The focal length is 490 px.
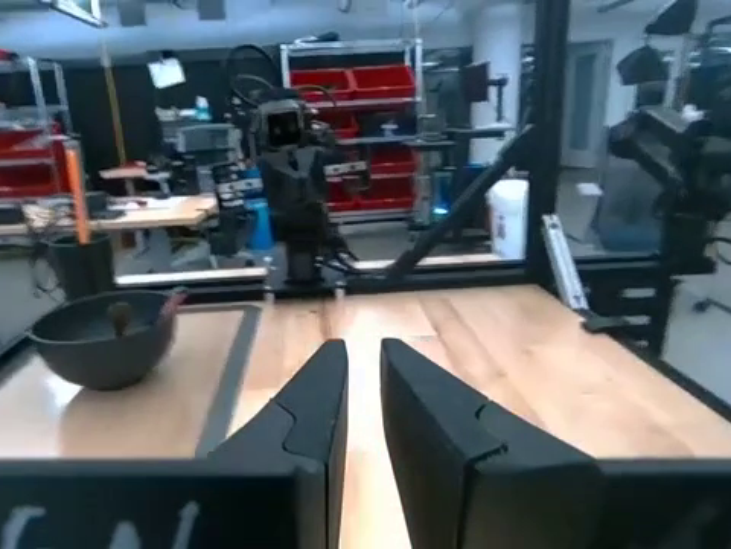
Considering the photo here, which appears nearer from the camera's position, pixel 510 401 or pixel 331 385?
pixel 331 385

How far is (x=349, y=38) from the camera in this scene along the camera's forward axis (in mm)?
4108

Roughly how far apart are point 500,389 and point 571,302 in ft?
0.878

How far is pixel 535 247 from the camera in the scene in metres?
0.785

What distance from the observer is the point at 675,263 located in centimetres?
78.5

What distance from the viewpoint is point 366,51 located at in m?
4.131

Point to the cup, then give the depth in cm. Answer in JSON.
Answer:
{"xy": [81, 263], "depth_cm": 59.5}

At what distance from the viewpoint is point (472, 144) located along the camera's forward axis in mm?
4199

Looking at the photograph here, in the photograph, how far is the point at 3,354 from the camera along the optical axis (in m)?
0.557

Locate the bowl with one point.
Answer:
(111, 339)

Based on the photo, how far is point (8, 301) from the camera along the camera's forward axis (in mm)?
3062

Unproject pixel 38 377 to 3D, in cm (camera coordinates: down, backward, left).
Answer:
(11.7, -52.4, 37.1)

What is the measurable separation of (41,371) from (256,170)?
0.341 metres

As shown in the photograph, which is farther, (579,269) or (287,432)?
(579,269)

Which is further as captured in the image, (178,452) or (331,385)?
(178,452)

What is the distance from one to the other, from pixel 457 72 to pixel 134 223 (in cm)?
316.8

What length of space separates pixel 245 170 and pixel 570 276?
0.467 metres

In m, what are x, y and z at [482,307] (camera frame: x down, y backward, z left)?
(0.045, -0.699, -0.159)

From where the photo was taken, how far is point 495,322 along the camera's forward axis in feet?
2.120
